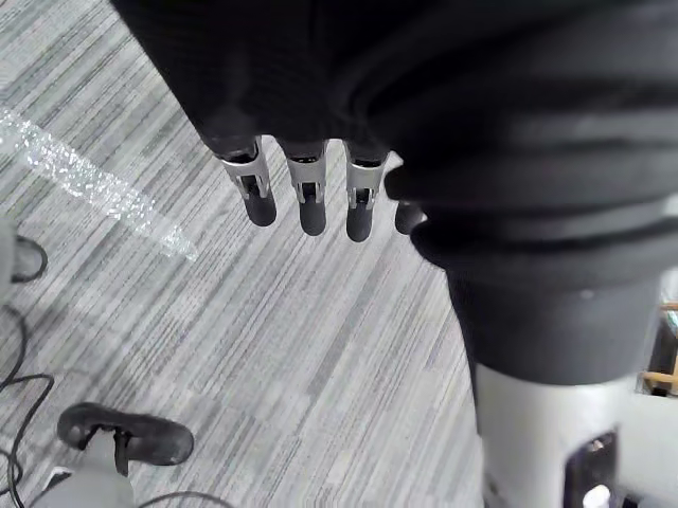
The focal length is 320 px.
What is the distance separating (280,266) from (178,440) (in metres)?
0.342

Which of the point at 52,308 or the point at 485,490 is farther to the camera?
the point at 52,308

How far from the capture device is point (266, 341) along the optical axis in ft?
2.101

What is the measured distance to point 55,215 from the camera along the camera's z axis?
0.479 metres

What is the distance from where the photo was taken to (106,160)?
507 mm

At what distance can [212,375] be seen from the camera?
592mm

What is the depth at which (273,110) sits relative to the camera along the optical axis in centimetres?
8.4

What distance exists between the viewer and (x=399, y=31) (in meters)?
0.049

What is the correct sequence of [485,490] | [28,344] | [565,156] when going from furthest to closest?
[28,344] → [485,490] → [565,156]

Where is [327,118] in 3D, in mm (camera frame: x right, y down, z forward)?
(-6, -39, 84)

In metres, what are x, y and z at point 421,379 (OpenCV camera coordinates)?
(0.194, 0.306, 0.867)

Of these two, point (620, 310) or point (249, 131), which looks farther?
point (249, 131)

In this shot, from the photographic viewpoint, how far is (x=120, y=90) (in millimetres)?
515

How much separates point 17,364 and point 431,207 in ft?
2.148

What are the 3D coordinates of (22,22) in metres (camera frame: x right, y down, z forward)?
(-0.483, -0.360, 0.459)

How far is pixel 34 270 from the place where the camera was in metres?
0.469

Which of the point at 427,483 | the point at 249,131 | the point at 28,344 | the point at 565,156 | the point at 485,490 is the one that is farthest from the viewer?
the point at 427,483

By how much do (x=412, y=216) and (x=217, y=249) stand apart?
20.62 inches

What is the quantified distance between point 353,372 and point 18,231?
63.9 cm

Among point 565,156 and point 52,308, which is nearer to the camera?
point 565,156

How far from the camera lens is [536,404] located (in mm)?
62

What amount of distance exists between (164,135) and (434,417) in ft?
3.015

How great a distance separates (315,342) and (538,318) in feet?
2.184
